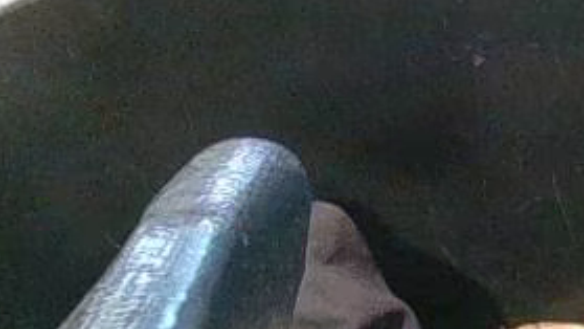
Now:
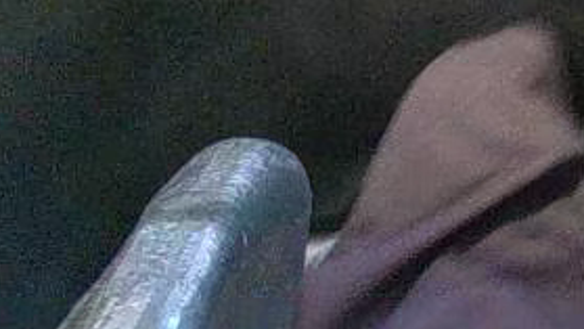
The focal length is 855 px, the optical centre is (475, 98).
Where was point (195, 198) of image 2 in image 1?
on the gripper
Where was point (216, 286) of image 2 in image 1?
on the gripper
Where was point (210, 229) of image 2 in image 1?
on the gripper
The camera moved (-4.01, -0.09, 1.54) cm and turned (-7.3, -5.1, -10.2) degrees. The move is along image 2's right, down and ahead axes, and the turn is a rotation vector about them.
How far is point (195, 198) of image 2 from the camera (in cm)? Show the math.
Match in image 1: it moves with the camera, so can't triangulate
Estimated depth ≈ 7.9 cm
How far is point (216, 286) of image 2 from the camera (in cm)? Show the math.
Match in image 1: it moves with the camera, so can't triangulate
Estimated depth ≈ 6.8 cm
